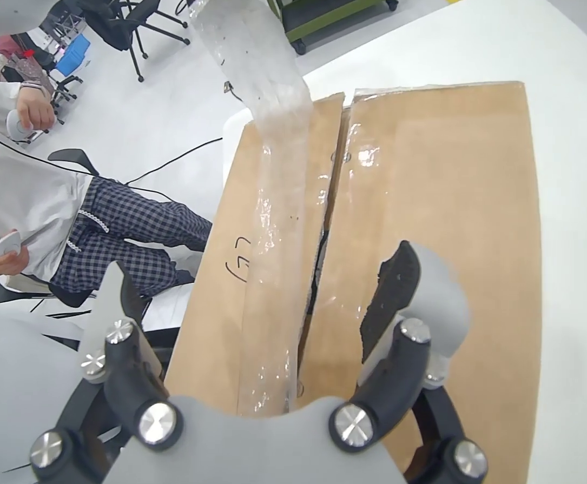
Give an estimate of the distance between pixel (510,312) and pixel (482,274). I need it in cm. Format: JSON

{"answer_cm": 2.3}

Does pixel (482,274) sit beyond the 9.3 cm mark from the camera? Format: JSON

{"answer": true}

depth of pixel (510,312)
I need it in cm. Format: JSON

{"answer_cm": 13.4}

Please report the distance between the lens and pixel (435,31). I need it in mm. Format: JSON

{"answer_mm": 433}

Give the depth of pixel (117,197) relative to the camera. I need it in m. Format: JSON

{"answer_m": 0.748}

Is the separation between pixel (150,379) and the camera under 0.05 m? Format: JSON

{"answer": false}

